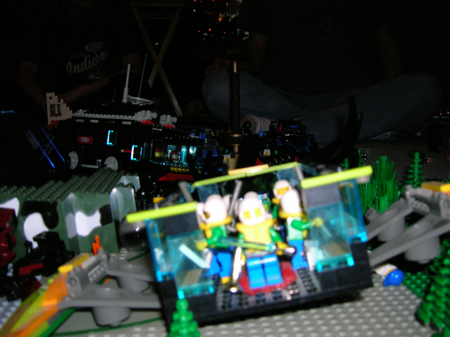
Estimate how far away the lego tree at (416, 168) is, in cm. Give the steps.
Edges: (418, 152), (406, 184)
True span ≈ 5.1 cm
Span in pixels = √((418 - 406)² + (184 - 152)²) = 34 px
Focal length ≈ 470 px
Distance = focal length · true span / span in pixels = 470 · 5.1 / 34 = 70.5 cm
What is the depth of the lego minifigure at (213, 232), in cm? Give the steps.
Edges: (220, 195), (222, 284)
True span ≈ 4.9 cm
Span in pixels = √((222 - 220)² + (284 - 195)²) = 89 px
Distance = focal length · true span / span in pixels = 470 · 4.9 / 89 = 25.9 cm
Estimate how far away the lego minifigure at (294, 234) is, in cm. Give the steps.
Edges: (287, 191), (306, 268)
True span ≈ 4.4 cm
Span in pixels = √((306 - 287)² + (268 - 191)²) = 79 px
Distance = focal length · true span / span in pixels = 470 · 4.4 / 79 = 26.2 cm
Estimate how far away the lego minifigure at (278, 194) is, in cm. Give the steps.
Edges: (289, 182), (282, 239)
True span ≈ 3.9 cm
Span in pixels = √((289 - 282)² + (239 - 182)²) = 57 px
Distance = focal length · true span / span in pixels = 470 · 3.9 / 57 = 32.2 cm
